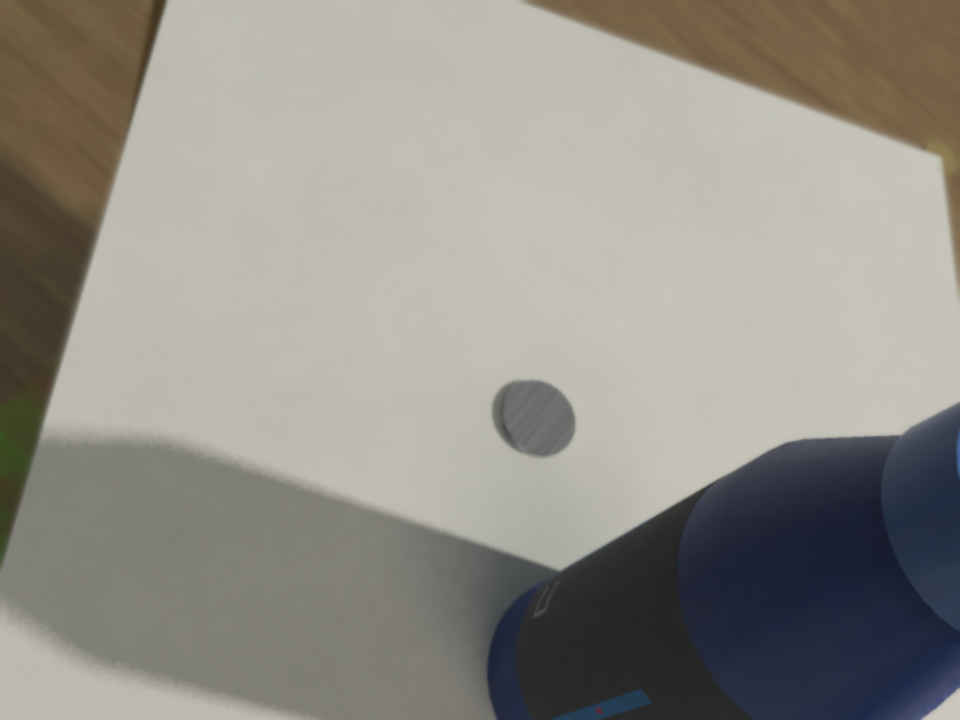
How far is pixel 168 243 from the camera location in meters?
0.244

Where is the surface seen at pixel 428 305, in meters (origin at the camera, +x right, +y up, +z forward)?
(-0.012, 0.013, 0.263)

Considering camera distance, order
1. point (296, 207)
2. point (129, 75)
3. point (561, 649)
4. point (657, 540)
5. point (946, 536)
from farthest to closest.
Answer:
point (129, 75), point (296, 207), point (561, 649), point (657, 540), point (946, 536)

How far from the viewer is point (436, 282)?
26.6 centimetres

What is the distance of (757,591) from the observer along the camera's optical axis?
0.506ft

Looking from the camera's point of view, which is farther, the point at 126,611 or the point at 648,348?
the point at 648,348

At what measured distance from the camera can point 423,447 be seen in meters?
0.247

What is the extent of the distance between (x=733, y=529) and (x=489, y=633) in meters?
0.089

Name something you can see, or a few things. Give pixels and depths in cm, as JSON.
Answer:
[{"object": "coin", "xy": [537, 418], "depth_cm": 25.9}]

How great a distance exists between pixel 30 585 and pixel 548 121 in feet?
0.562

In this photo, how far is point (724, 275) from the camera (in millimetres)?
301

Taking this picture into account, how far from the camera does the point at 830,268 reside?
0.318 m

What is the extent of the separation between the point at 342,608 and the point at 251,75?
0.418ft

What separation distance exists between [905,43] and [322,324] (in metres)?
2.123

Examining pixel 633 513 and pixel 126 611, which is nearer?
pixel 126 611

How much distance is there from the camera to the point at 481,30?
11.99 inches

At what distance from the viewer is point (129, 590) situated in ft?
0.696

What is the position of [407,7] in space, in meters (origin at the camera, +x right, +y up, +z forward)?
(-0.019, 0.092, 0.298)
